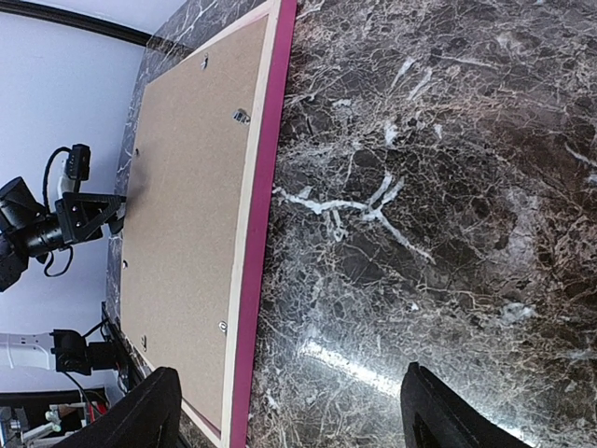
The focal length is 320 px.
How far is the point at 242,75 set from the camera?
0.906 ft

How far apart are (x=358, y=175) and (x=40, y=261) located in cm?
50.7

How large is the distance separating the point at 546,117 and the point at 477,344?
0.115 m

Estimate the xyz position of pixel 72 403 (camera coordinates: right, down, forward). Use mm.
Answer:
(-633, 519, 676)

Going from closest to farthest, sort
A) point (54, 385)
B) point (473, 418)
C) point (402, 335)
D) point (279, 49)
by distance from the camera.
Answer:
point (473, 418), point (402, 335), point (279, 49), point (54, 385)

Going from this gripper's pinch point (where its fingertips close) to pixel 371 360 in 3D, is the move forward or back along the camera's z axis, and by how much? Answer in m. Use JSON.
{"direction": "forward", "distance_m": 0.080}

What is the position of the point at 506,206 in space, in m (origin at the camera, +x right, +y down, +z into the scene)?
(0.102, -0.008, 0.127)

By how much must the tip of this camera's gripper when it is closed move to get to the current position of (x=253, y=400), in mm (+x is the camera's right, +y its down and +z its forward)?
(-33, 102, 156)

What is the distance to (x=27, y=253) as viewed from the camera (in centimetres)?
37.7

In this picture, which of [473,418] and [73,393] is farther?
[73,393]

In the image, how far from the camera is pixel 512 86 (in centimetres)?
12.4

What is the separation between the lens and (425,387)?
76mm

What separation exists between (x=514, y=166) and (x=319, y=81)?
15.2 centimetres

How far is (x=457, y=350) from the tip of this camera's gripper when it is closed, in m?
0.095

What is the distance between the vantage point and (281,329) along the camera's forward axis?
0.759 feet

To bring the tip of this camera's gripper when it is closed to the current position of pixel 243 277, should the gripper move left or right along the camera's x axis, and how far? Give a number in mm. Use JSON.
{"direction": "left", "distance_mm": 36}

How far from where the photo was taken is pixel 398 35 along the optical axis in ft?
0.571

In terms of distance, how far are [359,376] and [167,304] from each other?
10.24 inches

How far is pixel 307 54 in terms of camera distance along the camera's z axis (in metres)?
0.236

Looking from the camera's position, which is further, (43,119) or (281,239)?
(43,119)

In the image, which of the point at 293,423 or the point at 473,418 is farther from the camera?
the point at 293,423

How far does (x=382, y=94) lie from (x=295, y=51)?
10.6 centimetres

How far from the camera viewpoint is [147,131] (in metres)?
0.464

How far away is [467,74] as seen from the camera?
0.464 feet

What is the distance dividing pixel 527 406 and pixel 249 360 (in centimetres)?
20.8

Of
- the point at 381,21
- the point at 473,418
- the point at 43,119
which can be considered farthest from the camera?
the point at 43,119

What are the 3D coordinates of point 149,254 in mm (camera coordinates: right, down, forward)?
(-191, 40, 404)
